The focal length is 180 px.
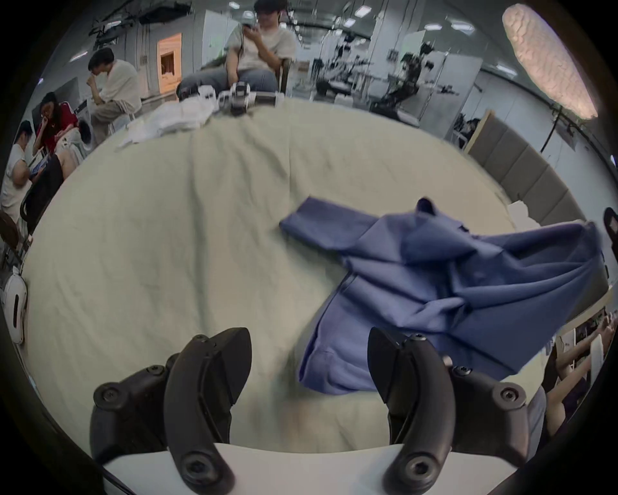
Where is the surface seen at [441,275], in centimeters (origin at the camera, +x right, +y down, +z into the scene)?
(16.2, 3.4, 18.4)

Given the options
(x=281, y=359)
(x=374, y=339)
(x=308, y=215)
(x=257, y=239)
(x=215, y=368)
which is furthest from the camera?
(x=308, y=215)

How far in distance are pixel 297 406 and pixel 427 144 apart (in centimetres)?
86.7

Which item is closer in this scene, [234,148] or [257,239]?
[257,239]

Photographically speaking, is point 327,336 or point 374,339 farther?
point 327,336

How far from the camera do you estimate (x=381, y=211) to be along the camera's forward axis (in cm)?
24.1

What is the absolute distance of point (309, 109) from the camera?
505mm

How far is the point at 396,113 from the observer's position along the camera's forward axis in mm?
1759

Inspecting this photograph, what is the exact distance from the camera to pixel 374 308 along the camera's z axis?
156 millimetres

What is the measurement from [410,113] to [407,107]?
23.0cm

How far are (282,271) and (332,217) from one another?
0.283 feet

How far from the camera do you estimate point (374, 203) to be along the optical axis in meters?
0.248

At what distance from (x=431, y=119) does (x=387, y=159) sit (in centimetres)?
317.9

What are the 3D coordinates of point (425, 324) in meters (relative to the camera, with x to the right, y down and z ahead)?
(0.118, 0.078, 0.152)

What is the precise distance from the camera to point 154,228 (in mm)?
167

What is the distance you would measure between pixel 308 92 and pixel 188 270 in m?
4.331

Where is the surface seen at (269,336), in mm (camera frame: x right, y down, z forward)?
(-32, 70, 133)

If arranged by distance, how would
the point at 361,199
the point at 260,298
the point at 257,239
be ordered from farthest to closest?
the point at 361,199, the point at 257,239, the point at 260,298

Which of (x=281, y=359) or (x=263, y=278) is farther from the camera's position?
(x=263, y=278)

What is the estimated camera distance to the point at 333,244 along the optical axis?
7.30 inches

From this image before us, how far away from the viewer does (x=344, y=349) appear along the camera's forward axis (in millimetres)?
135

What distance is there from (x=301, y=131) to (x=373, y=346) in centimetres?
42.8

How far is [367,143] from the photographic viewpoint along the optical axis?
0.387 meters
